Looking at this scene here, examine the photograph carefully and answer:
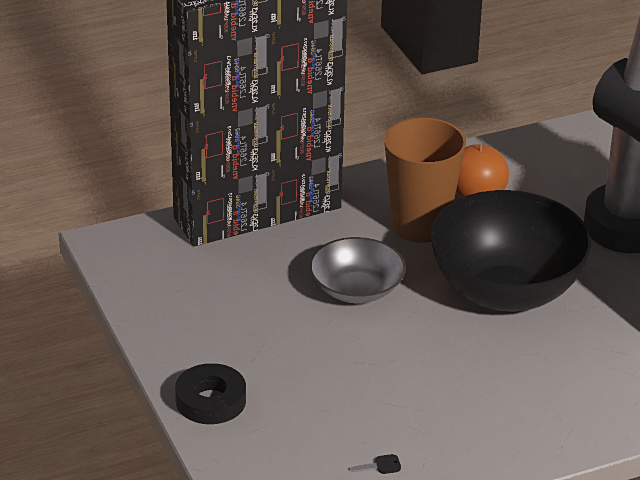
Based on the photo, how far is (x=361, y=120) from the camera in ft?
13.238

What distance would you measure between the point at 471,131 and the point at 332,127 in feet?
5.886

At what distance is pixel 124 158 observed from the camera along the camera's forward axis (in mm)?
3918

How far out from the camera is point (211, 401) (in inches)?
79.60

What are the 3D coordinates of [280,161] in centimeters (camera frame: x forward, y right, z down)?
(223.6, -4.3, -8.5)

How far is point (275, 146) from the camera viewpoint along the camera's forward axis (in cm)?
222.1

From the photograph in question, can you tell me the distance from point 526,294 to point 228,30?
0.407 meters

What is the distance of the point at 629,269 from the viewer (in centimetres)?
223.3

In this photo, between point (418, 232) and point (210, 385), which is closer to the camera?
point (210, 385)

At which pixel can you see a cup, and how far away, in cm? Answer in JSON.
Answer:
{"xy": [421, 173], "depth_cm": 219.5}

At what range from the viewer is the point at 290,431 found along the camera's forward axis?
2017mm

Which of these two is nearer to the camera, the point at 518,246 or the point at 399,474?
the point at 399,474

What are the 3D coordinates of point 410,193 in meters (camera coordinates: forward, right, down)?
(2.219, 0.097, -0.050)

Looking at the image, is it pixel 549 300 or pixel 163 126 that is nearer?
pixel 549 300

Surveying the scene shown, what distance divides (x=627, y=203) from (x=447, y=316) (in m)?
0.244

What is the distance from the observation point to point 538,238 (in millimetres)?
2231

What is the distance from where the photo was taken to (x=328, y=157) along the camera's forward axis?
7.423 feet

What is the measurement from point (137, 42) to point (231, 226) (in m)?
2.051
